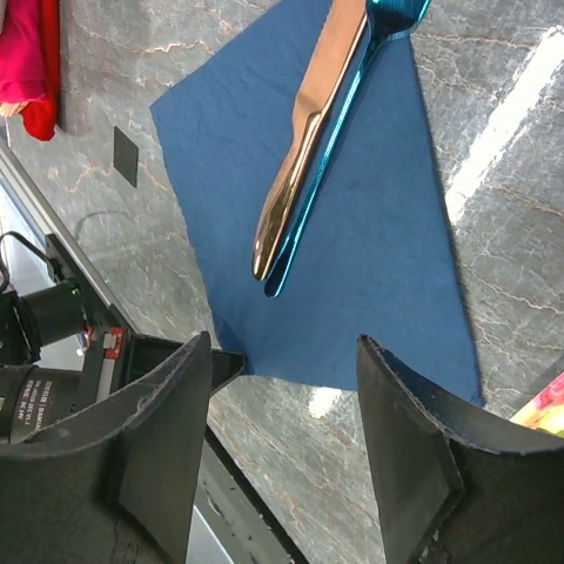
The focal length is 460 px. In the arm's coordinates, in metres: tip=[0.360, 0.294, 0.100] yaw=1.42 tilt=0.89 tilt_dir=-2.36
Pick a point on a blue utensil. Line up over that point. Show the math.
Blue utensil: at (391, 18)
Where the gripper would land: (419, 276)
Error right in the image ≈ -0.021 m
Error up in the image ≈ 0.104 m
Image right, in the arm's axes = (cos(yaw), sin(yaw)) = (cos(1.42), sin(1.42)) = (0.150, 0.989)
Image up, in the arm's axes = (-sin(yaw), cos(yaw)) = (-0.989, 0.150)
Move = error right × image right + error up × image up = -0.021 × (0.150, 0.989) + 0.104 × (-0.989, 0.150) = (-0.106, -0.005) m
Goal = tip + move = (0.360, 0.294) + (-0.106, -0.005) = (0.254, 0.289) m
Length of the move = √((-0.106)² + (-0.005)²) = 0.106 m
Lined up already (within 0.02 m)? 0.106 ≥ 0.02, so no
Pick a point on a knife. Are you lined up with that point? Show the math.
Knife: at (334, 52)
Where the gripper would land: (419, 276)
Error right in the image ≈ -0.049 m
Error up in the image ≈ 0.094 m
Image right, in the arm's axes = (cos(yaw), sin(yaw)) = (cos(1.42), sin(1.42)) = (0.150, 0.989)
Image up, in the arm's axes = (-sin(yaw), cos(yaw)) = (-0.989, 0.150)
Move = error right × image right + error up × image up = -0.049 × (0.150, 0.989) + 0.094 × (-0.989, 0.150) = (-0.100, -0.034) m
Goal = tip + move = (0.360, 0.294) + (-0.100, -0.034) = (0.260, 0.260) m
Length of the move = √((-0.100)² + (-0.034)²) = 0.106 m
Lined up (within 0.02 m)? 0.106 ≥ 0.02, so no
